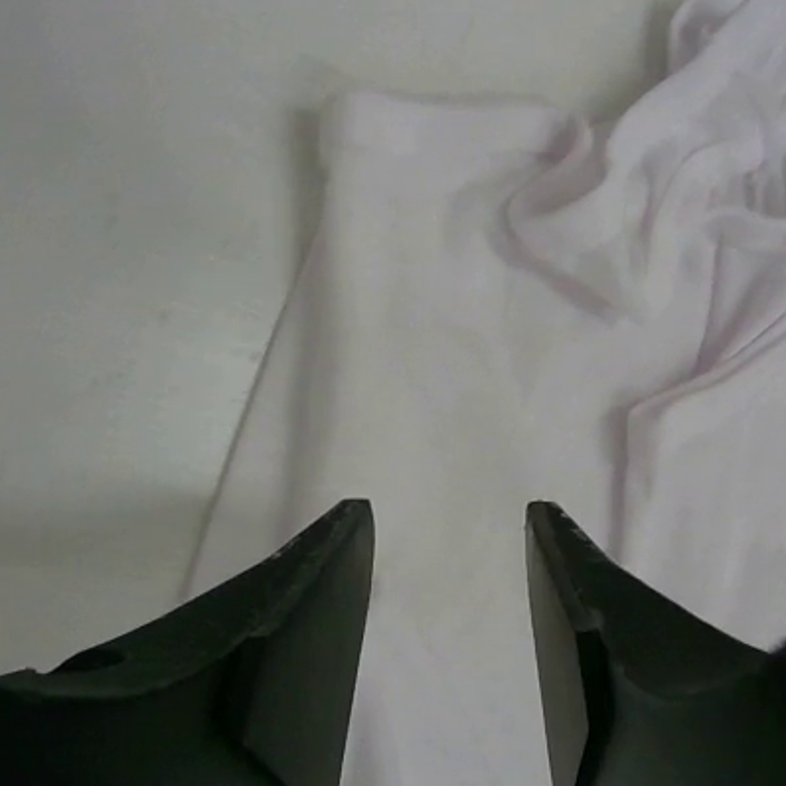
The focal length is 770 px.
Question: Is the white garment at pixel (555, 309) still farther away than 15 cm along the line the tool tip is pointing?
Answer: no

Question: sideways move needed to align with the white garment at pixel (555, 309)? No need to be exact.
Answer: right 3 cm

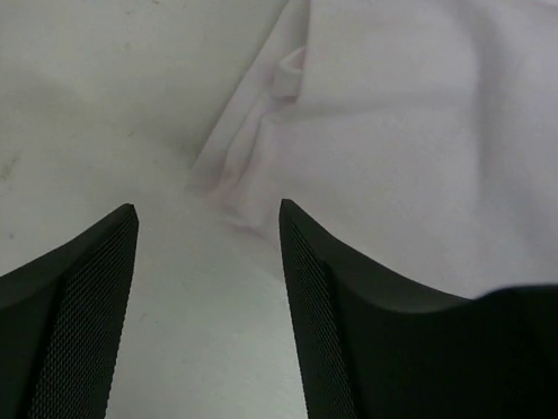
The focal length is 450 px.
Question: Is the white garment at pixel (406, 104) still farther away than 3 cm along the line the tool tip is pointing?
Answer: yes

Question: sideways move needed to align with the white garment at pixel (406, 104)? No need to be exact.
Answer: right 9 cm

